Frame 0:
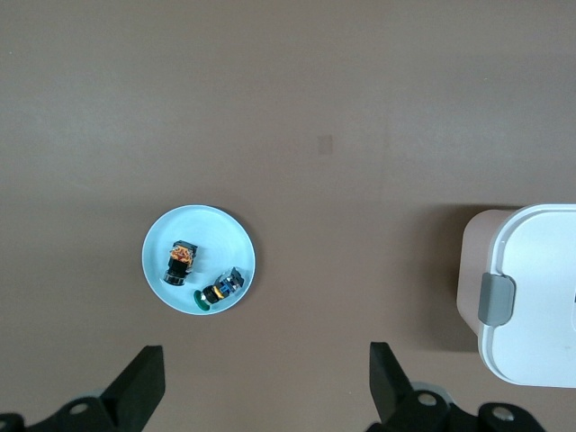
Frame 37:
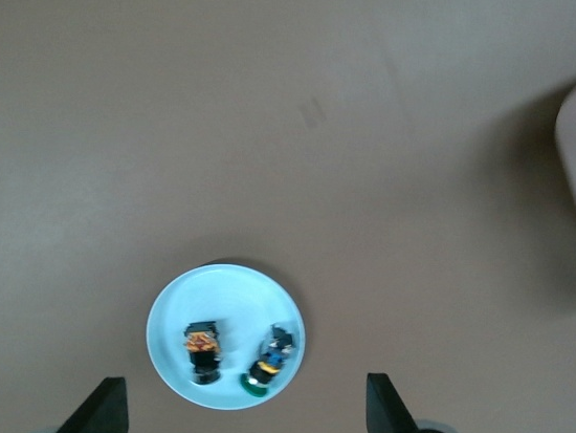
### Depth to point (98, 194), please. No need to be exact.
Approximately 18 inches.

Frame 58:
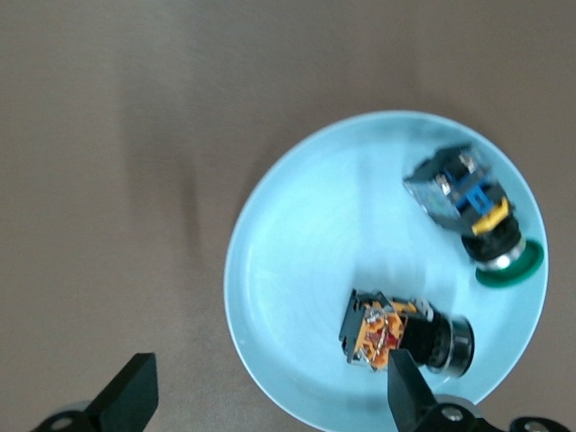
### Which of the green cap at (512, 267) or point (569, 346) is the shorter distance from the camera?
The green cap at (512, 267).

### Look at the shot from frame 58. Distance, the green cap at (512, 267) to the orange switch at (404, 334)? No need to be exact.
Approximately 3 inches.

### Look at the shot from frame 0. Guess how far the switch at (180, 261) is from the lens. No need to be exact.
Approximately 22 inches.

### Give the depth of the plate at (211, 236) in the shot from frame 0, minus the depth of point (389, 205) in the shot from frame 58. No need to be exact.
14 inches.

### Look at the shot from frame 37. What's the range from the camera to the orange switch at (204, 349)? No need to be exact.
Approximately 18 inches.

